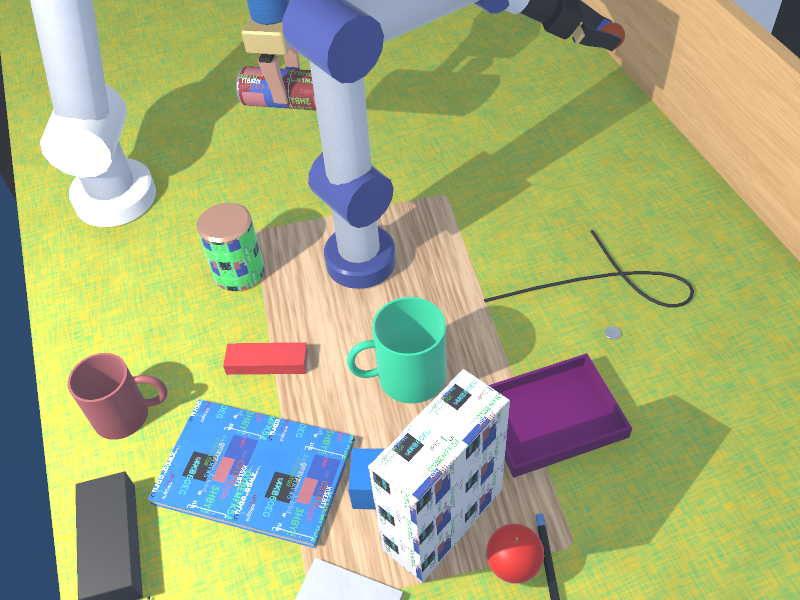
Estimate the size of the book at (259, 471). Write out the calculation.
Real span ~ 20.9 cm
Edges: (174, 448), (335, 492)
Apparent span = sqrt((335 - 174)**2 + (492 - 448)**2) = 167 px
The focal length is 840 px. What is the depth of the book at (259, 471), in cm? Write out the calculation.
Distance from the camera = focal length * real span / apparent span = 840 * 20.9 / 167 = 105.1 cm
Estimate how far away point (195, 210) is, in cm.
130.0
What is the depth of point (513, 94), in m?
1.437
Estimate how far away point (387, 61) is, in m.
1.514
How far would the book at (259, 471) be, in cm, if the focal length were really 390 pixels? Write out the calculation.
Distance from the camera = focal length * real span / apparent span = 390 * 20.9 / 167 = 48.8 cm
